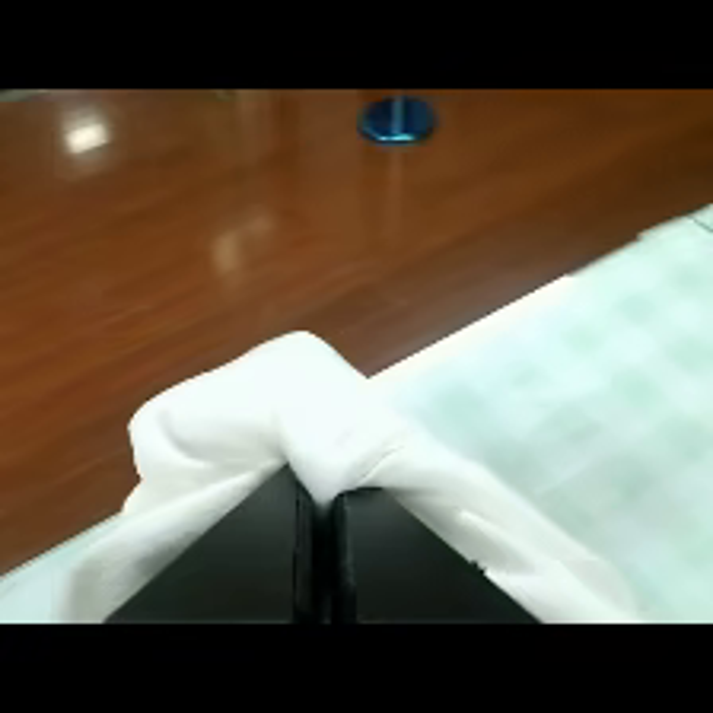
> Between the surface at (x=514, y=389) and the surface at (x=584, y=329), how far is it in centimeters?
11.7 centimeters
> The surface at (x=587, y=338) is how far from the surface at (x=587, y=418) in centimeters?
10.4 centimeters
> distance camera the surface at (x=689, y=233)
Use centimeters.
90.8 centimeters
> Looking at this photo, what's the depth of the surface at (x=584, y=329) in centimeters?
82.7 centimeters
